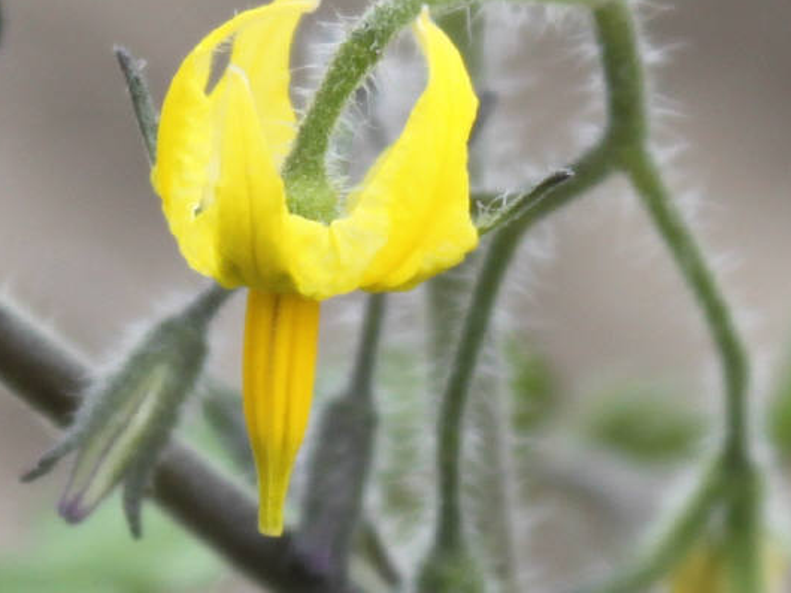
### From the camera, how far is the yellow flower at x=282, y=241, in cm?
7.3 centimetres.

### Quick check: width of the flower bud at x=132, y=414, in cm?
0.4 centimetres.

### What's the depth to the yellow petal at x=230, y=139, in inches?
2.8 inches.

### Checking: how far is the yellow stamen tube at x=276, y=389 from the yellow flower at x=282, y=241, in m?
0.006 metres.

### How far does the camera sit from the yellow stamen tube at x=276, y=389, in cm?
7.6 centimetres.

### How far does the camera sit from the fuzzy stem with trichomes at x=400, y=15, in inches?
3.0 inches.

